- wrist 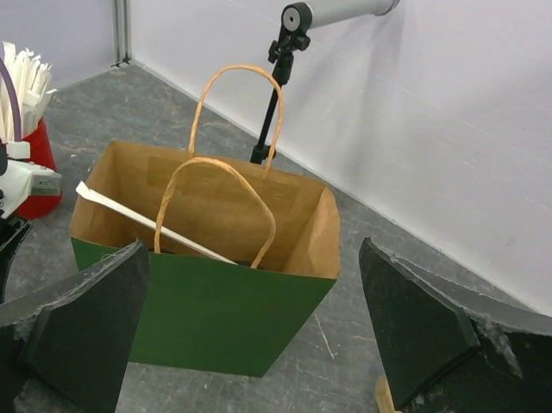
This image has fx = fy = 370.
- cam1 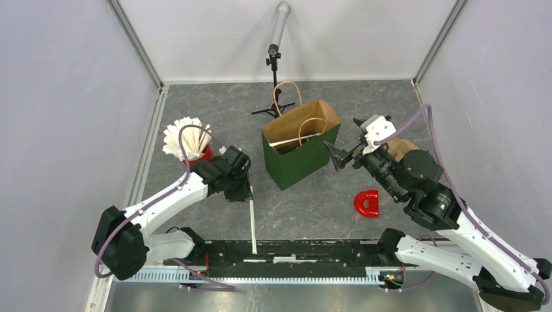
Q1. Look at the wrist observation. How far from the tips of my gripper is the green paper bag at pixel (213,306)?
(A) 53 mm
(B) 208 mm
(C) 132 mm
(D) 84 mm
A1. B

